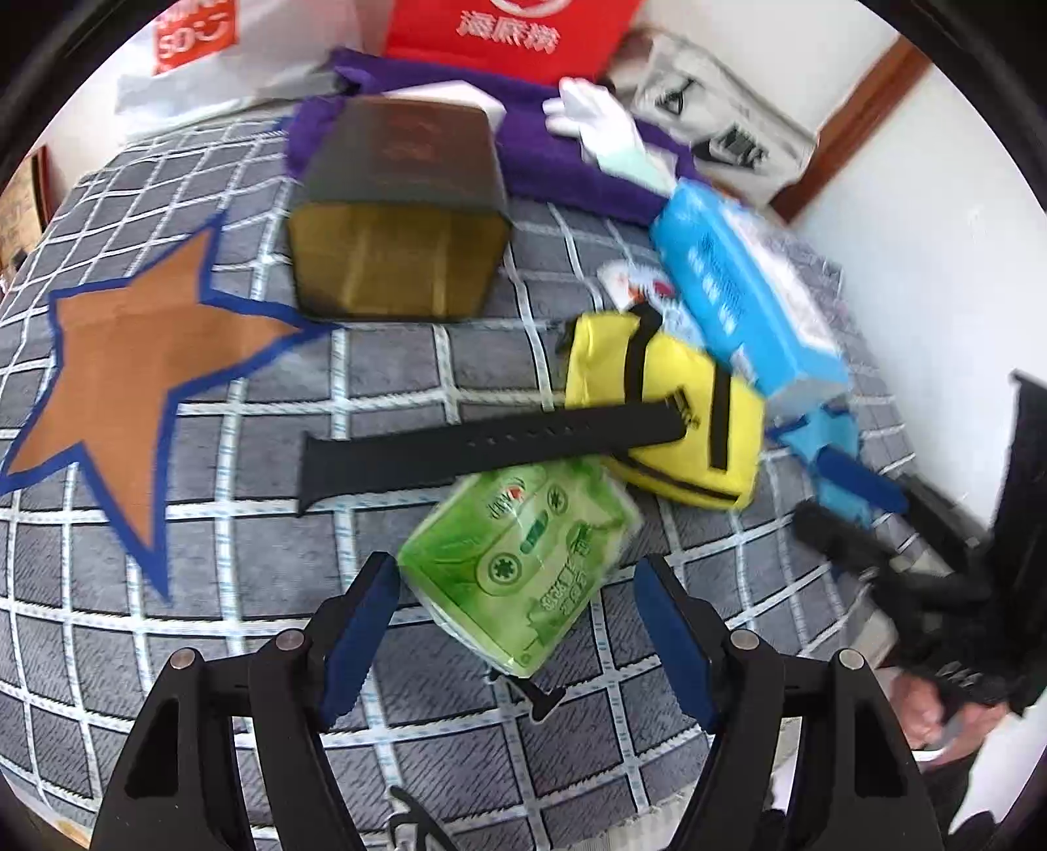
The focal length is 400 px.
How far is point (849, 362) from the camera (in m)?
0.330
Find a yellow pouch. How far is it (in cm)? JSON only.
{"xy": [695, 454], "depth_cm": 16.4}
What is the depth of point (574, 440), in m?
0.127
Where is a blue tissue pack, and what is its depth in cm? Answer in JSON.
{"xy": [746, 307], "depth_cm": 18.8}
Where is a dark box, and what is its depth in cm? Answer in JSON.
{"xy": [398, 209], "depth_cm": 10.8}
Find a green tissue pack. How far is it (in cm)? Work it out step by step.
Location: (524, 556)
Endpoints: (452, 490), (592, 598)
Span in the image = sqrt((592 - 452)^2 + (598 - 490)^2) = 177 px
Actual span: about 5.4 cm
Depth = focal length * actual span / span in the image = 400 * 5.4 / 177 = 12.2 cm
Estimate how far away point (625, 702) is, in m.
0.130
